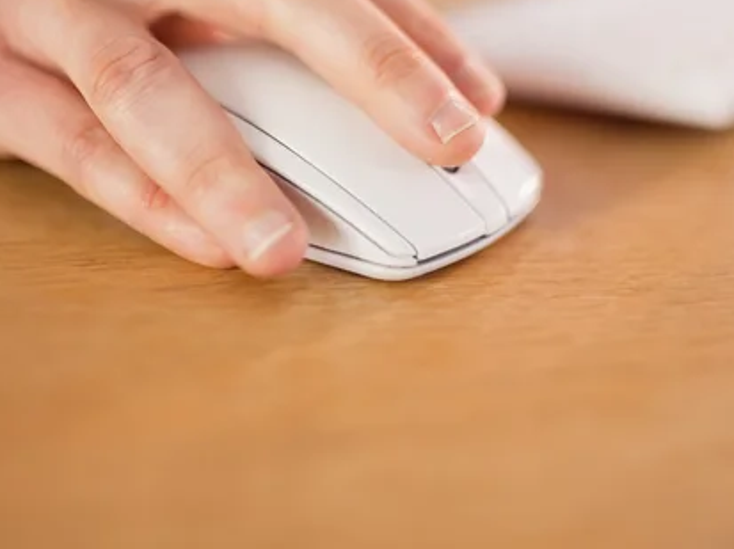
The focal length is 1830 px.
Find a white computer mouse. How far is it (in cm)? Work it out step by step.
Position in the image: (365, 169)
Opposite edges: (180, 55), (500, 237)
Span in pixels = √((500 - 180)² + (237 - 55)²) = 368 px
Physical span ≈ 7.6 cm
Depth = focal length × physical span / span in pixels = 1830 × 7.6 / 368 = 37.8 cm
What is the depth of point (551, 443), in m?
0.313
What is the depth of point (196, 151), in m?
0.367
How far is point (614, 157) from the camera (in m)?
0.447
